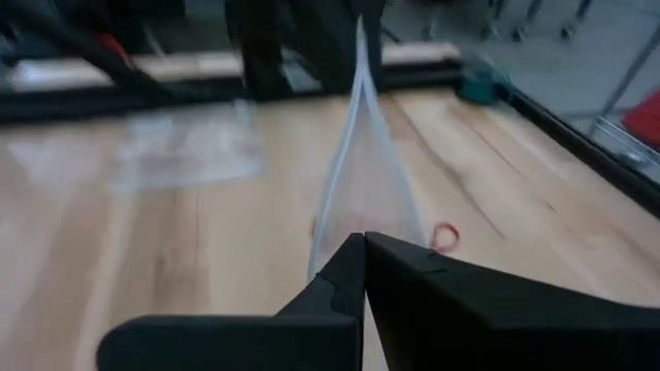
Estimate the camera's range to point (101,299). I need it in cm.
Approximately 25.1 centimetres.
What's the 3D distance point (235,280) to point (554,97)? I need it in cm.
Looks like 260.0 centimetres.
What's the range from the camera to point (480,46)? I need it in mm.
2842 millimetres or so.
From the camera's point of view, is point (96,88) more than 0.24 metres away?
yes
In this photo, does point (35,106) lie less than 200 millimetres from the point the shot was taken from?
no
